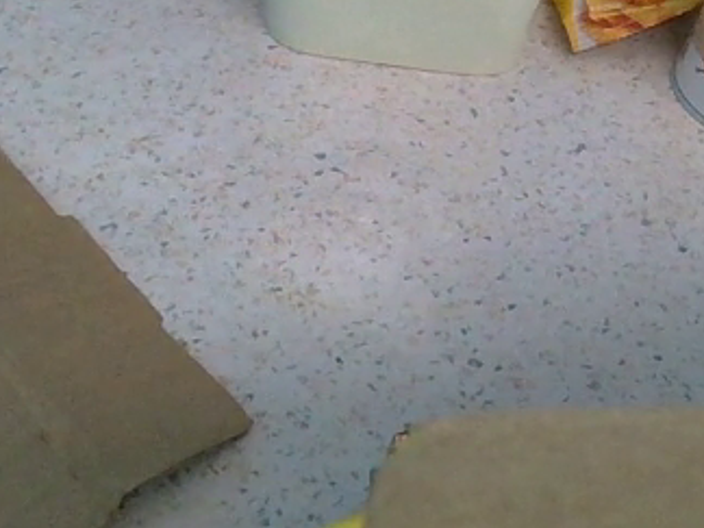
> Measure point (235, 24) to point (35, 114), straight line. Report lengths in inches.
4
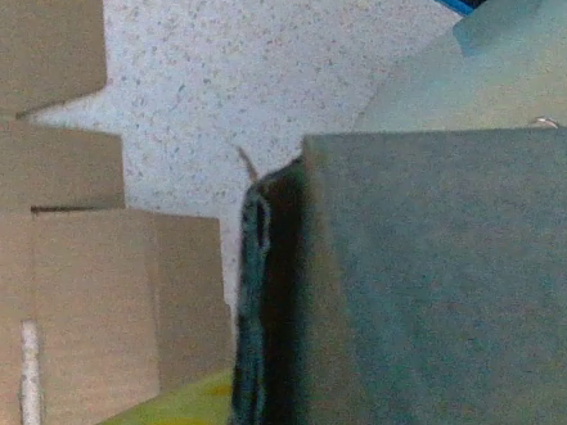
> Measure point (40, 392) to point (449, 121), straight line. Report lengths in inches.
10
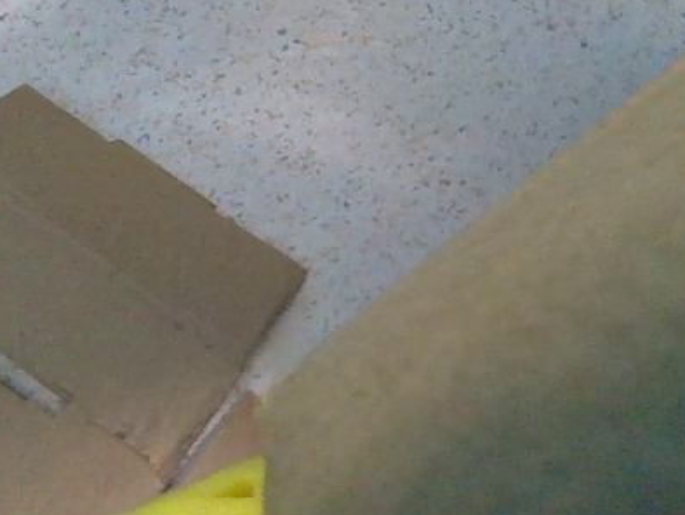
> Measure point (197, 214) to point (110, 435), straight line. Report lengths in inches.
4
